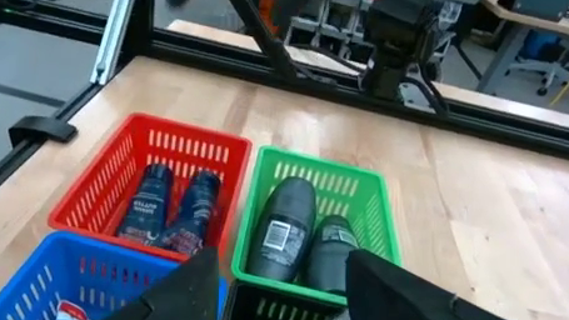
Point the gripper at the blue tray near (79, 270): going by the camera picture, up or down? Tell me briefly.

Needs to go down.

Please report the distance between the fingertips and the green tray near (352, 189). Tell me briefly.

27.3 centimeters, roughly.

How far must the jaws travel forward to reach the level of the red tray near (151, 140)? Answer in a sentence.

It's 27.3 centimeters.

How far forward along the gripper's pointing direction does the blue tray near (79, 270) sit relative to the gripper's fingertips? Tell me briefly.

12.6 centimeters ahead.

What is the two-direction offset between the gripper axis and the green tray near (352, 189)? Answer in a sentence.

Move the gripper 8.8 centimeters right and 7.1 centimeters down.

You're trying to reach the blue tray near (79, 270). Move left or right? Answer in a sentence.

Pretty sure it's left.

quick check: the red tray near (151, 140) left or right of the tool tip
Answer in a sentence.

For the red tray near (151, 140), it's left.

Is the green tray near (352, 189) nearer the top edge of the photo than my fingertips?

Yes.

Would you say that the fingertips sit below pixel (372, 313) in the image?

No.

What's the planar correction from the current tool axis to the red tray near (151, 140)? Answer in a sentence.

Aligning the claw with the red tray near (151, 140) in the tool frame takes 9.5 centimeters left and 3.2 centimeters down.

